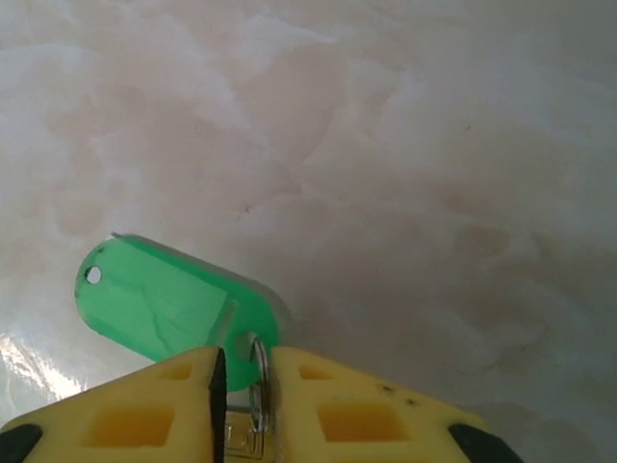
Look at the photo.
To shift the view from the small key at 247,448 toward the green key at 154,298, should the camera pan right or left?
left

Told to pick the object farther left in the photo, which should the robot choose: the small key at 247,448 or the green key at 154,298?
the green key

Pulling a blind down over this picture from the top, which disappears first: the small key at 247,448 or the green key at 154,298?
the green key

